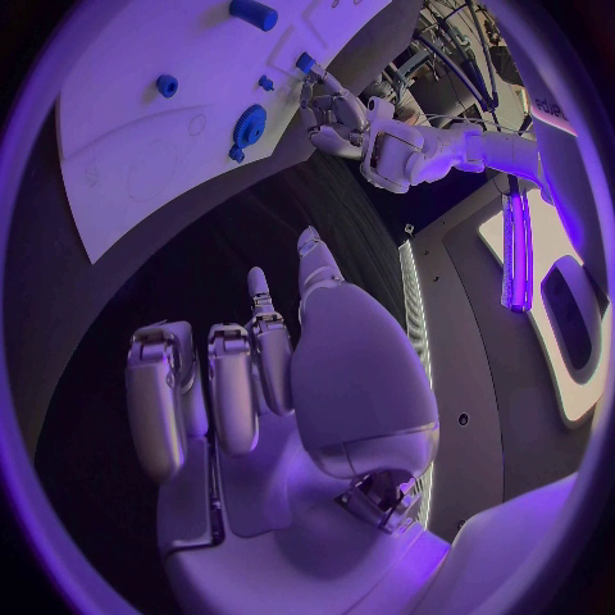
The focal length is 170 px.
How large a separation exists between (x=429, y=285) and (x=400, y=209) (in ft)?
3.405

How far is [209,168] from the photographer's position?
205mm

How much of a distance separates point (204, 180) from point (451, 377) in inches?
65.22

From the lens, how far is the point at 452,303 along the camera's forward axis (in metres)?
1.291

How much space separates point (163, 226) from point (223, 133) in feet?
0.464

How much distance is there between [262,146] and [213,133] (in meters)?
0.161

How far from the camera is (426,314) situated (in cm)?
150.2

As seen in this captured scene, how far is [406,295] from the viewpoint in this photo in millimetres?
1848

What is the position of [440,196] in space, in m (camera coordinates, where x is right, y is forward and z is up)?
(2.008, 1.856, 1.294)

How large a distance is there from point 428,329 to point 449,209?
1738 mm

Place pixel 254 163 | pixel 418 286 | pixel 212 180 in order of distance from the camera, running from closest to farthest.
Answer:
pixel 212 180 → pixel 254 163 → pixel 418 286

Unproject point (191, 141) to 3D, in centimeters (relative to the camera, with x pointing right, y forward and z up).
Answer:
(-12.7, 13.8, 15.2)

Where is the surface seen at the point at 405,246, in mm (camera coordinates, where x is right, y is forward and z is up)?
(1533, 2254, 723)

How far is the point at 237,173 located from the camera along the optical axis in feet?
1.032

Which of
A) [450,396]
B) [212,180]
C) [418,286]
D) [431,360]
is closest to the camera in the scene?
[212,180]

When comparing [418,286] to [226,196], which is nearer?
[226,196]

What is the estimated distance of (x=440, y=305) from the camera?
1401 millimetres

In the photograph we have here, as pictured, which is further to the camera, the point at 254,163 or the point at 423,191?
the point at 423,191

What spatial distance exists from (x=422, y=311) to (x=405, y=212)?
1.280 meters

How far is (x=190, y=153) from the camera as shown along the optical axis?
0.490ft

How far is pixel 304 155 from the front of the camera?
62.3 cm

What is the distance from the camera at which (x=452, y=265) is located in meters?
1.462
